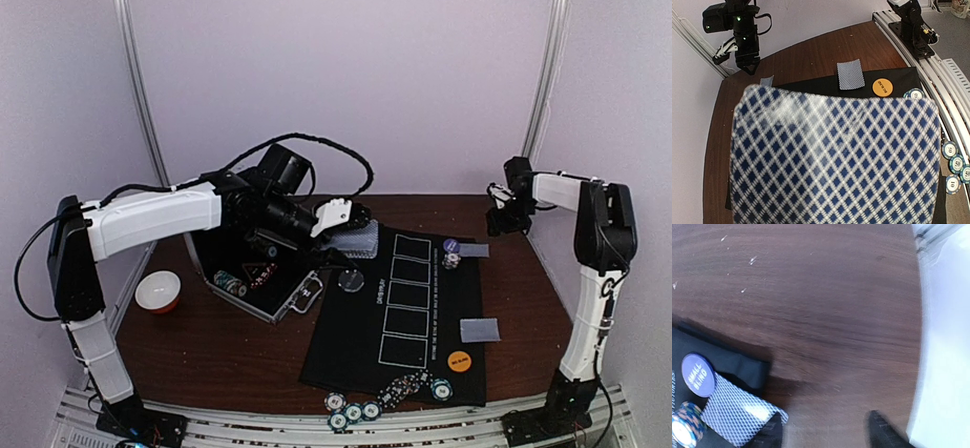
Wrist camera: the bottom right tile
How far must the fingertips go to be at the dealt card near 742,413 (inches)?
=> 3.3 in from the fingertips.
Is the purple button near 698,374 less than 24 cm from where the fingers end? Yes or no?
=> yes
